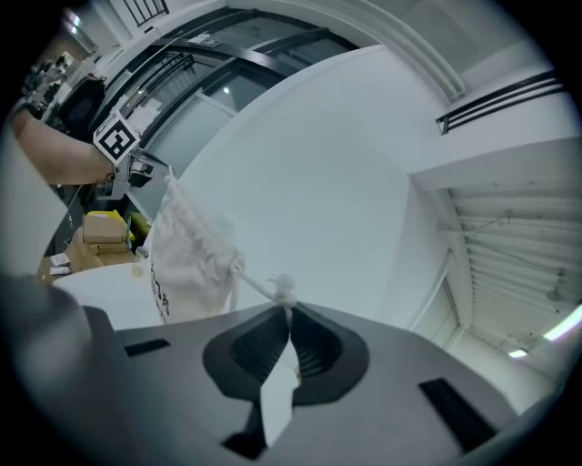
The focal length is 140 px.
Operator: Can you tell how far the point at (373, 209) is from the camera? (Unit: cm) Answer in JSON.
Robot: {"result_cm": 81.6}
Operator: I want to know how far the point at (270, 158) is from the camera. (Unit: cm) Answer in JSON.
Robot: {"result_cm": 70.0}
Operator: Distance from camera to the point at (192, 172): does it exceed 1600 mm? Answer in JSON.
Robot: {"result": false}
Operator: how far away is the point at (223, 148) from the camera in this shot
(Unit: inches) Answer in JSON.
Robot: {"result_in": 25.6}
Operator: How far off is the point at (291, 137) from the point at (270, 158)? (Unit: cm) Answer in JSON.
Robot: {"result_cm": 18.4}
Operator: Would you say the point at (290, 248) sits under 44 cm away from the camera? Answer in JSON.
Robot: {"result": false}
